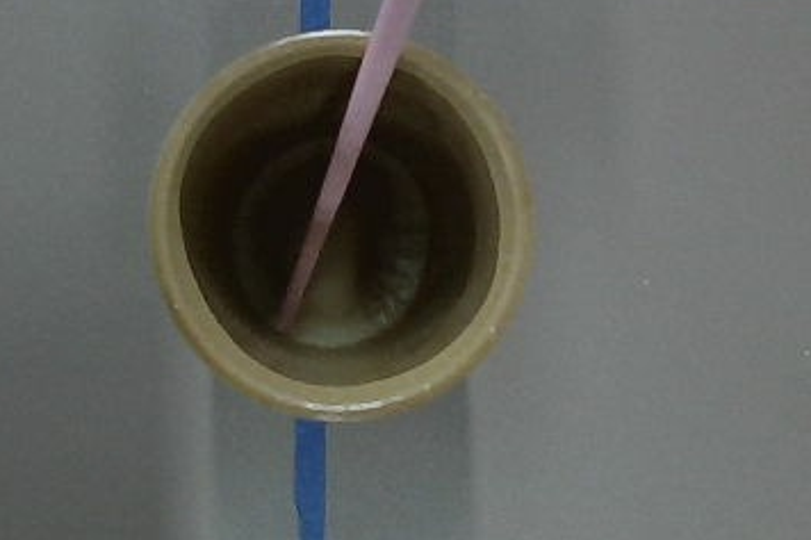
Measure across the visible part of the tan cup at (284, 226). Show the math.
Physical size ≈ 8.0 cm
Edges: (151, 226), (529, 226)
Size in pixels = 529 - 151 = 378 px
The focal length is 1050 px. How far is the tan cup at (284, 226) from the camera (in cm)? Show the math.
Depth = focal length × physical size / size in pixels = 1050 × 8.0 / 378 = 22.2 cm
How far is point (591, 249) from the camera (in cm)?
35.0
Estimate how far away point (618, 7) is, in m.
0.356
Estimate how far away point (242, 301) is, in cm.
33.3
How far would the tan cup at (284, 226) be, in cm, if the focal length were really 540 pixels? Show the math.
Depth = focal length × physical size / size in pixels = 540 × 8.0 / 378 = 11.4 cm
